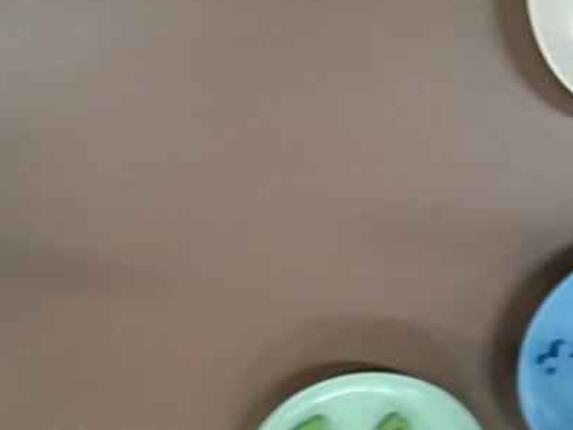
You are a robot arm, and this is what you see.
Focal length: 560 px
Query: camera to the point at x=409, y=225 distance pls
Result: 420 mm
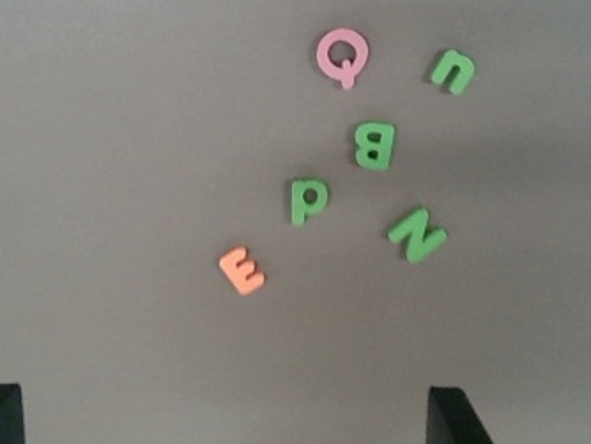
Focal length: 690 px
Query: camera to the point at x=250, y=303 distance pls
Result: 507 mm
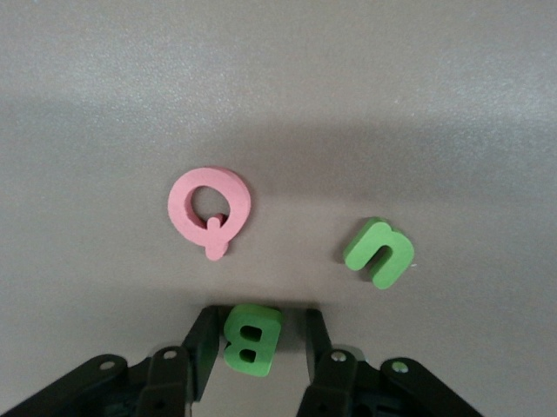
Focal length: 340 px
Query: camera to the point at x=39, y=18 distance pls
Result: 129 mm
